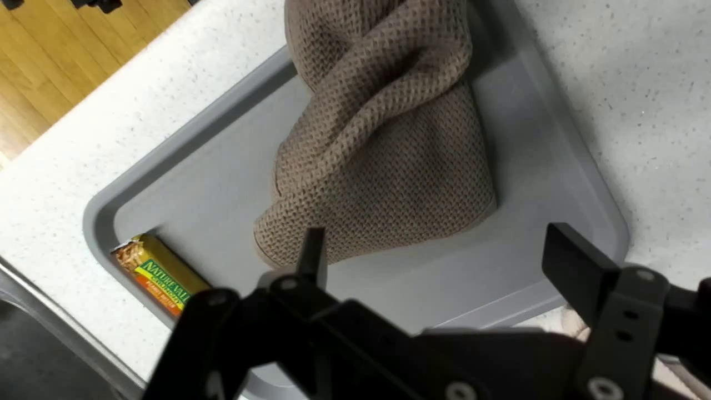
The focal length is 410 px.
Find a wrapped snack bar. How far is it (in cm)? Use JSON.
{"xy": [161, 278], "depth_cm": 37.2}
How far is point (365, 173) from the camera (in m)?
0.274
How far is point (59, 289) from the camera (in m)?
0.434
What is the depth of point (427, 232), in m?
0.313
